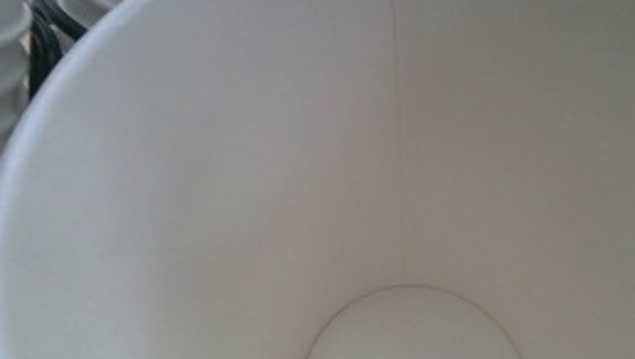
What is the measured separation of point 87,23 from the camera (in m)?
0.20

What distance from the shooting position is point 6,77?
0.563 feet

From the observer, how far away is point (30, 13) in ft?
0.60

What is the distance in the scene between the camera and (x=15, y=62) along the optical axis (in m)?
0.17

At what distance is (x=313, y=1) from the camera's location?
0.10m

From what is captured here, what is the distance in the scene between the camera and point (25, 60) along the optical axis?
18.2cm
